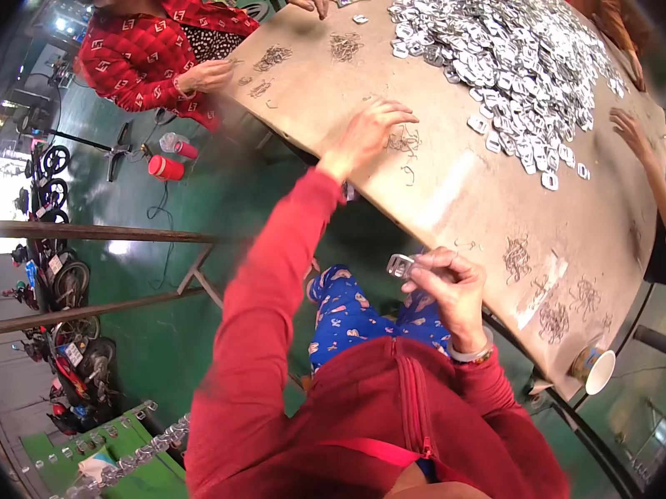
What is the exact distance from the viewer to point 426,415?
231mm

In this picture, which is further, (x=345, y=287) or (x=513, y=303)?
(x=345, y=287)

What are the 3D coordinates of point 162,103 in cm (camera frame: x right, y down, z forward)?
(-43.0, -37.3, 45.8)

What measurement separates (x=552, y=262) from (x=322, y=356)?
505 mm

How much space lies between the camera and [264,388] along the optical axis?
7.70 inches

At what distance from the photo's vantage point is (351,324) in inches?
22.03

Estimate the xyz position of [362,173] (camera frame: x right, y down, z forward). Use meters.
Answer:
(0.051, -0.131, 0.425)

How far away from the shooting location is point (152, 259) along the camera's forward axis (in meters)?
1.530

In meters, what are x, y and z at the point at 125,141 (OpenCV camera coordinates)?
(-2.019, -1.068, 1.697)

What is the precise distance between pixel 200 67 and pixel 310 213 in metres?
0.453

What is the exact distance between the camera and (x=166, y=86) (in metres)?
0.422

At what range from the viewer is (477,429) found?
0.194 meters

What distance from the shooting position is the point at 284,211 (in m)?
0.324

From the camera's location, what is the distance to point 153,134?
1558mm

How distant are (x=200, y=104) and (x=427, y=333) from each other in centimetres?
89.0

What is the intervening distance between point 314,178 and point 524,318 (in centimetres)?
43.1

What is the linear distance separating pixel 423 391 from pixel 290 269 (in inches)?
8.91

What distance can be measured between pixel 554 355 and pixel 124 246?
8.853 feet

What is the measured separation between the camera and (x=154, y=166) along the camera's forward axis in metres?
1.244
